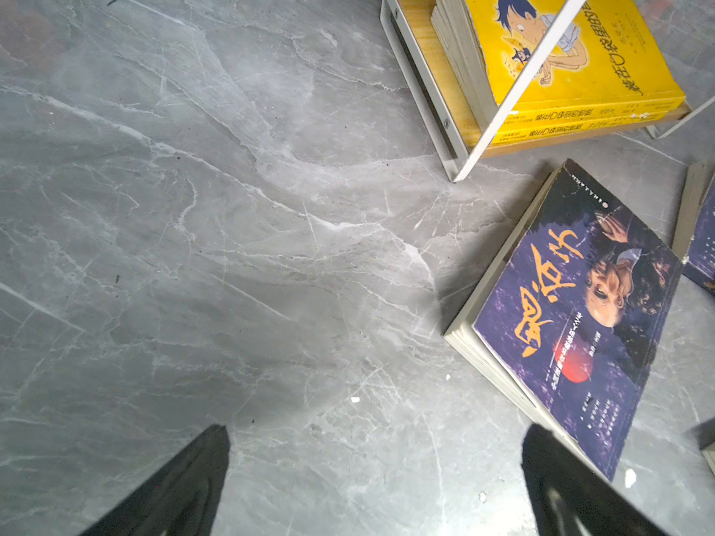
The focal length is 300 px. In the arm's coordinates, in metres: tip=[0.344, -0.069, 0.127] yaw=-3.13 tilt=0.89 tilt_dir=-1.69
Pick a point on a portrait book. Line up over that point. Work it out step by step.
Portrait book: pixel (578, 316)
Spot straight below the gripper: (346, 428)
Offset right in the image ≈ 0.178 m
Offset up in the image ≈ 0.073 m
Image right, in the arm's axes = (cos(yaw), sin(yaw)) = (cos(-3.13), sin(-3.13)) = (-1.000, -0.012)
Image up, in the arm's axes = (-sin(yaw), cos(yaw)) = (0.012, -1.000)
Move = offset right × image right + offset up × image up = 0.178 × (-1.000, -0.012) + 0.073 × (0.012, -1.000) = (-0.177, -0.075) m
New position = tip + move = (0.344, -0.069) + (-0.177, -0.075) = (0.167, -0.144) m
Distance to move = √((-0.177)² + (-0.075)²) = 0.192 m
Already lined up (within 0.02 m)? 0.192 ≥ 0.02, so no
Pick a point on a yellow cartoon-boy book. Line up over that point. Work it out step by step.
Yellow cartoon-boy book: pixel (583, 60)
Spot straight below the gripper: (346, 428)
Offset right in the image ≈ 0.197 m
Offset up in the image ≈ 0.279 m
Image right, in the arm's axes = (cos(yaw), sin(yaw)) = (cos(-3.13), sin(-3.13)) = (-1.000, -0.012)
Image up, in the arm's axes = (-sin(yaw), cos(yaw)) = (0.012, -1.000)
Move = offset right × image right + offset up × image up = 0.197 × (-1.000, -0.012) + 0.279 × (0.012, -1.000) = (-0.194, -0.281) m
New position = tip + move = (0.344, -0.069) + (-0.194, -0.281) = (0.150, -0.350) m
Distance to move = √((-0.194)² + (-0.281)²) = 0.341 m
Already lined up (within 0.02 m)? 0.341 ≥ 0.02, so no
